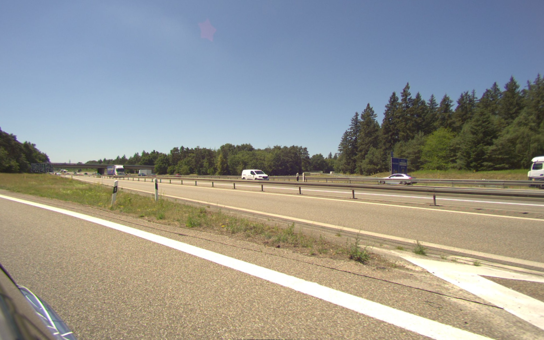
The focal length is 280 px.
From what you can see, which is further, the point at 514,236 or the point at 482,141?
the point at 482,141

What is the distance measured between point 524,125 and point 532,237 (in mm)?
86972

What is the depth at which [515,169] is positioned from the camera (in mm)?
69985

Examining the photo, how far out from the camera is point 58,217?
8.45 meters

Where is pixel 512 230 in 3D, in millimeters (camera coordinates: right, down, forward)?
(5698, 1387, 6580)

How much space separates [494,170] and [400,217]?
82059mm

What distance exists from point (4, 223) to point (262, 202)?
8.98 metres

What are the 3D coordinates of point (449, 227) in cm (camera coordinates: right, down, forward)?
(455, 141, 706)

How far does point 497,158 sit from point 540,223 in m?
79.4

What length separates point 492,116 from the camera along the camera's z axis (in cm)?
7719

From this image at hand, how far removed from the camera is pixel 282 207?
11.3m

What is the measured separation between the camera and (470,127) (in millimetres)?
76132

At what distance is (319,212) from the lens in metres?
9.58

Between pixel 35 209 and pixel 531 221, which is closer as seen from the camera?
pixel 531 221

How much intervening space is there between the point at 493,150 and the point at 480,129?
717 centimetres

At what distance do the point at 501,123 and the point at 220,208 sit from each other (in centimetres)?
9422

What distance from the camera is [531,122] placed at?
69.2m

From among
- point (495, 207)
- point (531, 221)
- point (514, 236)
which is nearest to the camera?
point (514, 236)

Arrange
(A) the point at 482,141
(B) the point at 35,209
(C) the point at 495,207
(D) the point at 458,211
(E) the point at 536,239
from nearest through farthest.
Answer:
1. (E) the point at 536,239
2. (D) the point at 458,211
3. (B) the point at 35,209
4. (C) the point at 495,207
5. (A) the point at 482,141

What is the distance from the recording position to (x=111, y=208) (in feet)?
33.5

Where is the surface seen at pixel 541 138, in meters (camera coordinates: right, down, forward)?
(63.18, -6.78, 65.40)

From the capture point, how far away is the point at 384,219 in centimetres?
826
